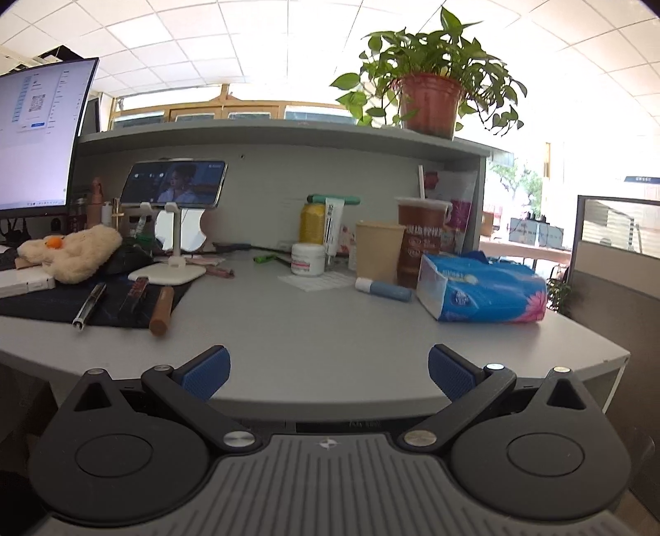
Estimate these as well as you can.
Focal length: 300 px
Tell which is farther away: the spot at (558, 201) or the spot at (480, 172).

The spot at (558, 201) is the more distant one.

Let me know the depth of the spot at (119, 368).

Estimated at 177 millimeters.

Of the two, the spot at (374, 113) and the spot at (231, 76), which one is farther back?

Probably the spot at (231, 76).

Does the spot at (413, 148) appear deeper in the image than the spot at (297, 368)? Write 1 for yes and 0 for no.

1

